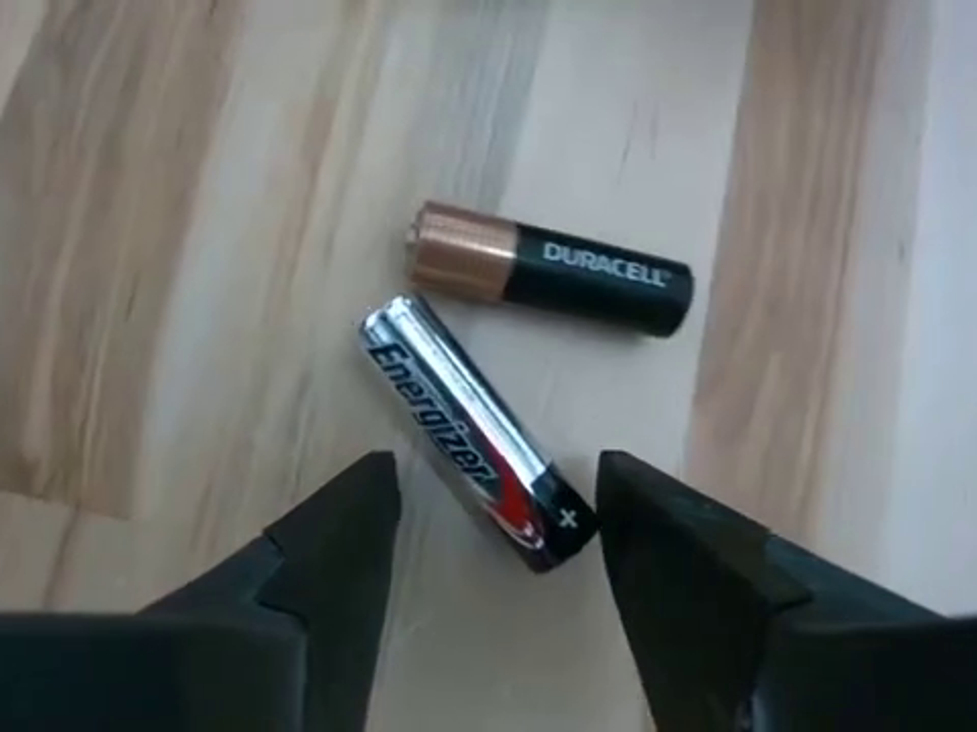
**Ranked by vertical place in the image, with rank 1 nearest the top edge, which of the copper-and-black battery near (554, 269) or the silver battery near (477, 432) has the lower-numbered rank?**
The copper-and-black battery

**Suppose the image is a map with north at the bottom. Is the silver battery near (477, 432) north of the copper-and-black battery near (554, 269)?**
Yes

